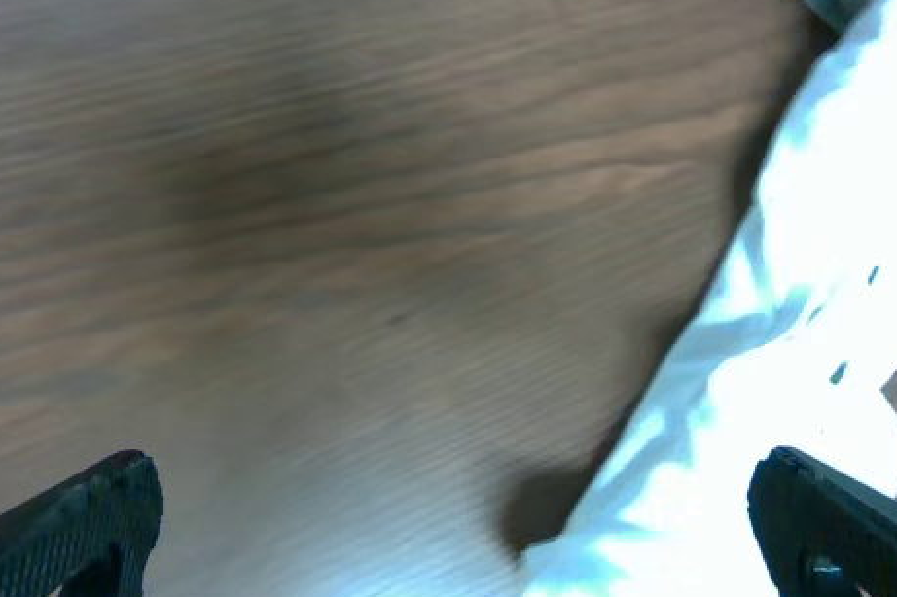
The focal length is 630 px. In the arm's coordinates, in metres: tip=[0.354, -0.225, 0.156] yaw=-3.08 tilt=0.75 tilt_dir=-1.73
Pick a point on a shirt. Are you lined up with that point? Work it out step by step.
Shirt: pixel (882, 240)
Where the gripper would land if lowered straight down: (370, 454)
Error right in the picture ≈ 0.231 m
Error up in the picture ≈ 0.097 m
Picture right, in the arm's axes = (cos(yaw), sin(yaw)) = (cos(-3.08), sin(-3.08)) = (-0.998, -0.062)
Picture up, in the arm's axes = (-sin(yaw), cos(yaw)) = (0.062, -0.998)
Move = error right × picture right + error up × picture up = 0.231 × (-0.998, -0.062) + 0.097 × (0.062, -0.998) = (-0.225, -0.111) m
New position = tip + move = (0.354, -0.225) + (-0.225, -0.111) = (0.129, -0.336) m
Length of the move = √((-0.225)² + (-0.111)²) = 0.251 m
Lined up (within 0.02 m)? 0.251 ≥ 0.02, so no
